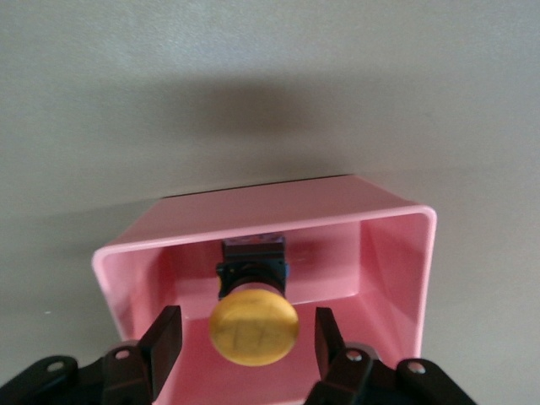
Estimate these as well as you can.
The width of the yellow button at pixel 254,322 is 37mm.
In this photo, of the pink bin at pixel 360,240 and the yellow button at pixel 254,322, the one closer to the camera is the yellow button.
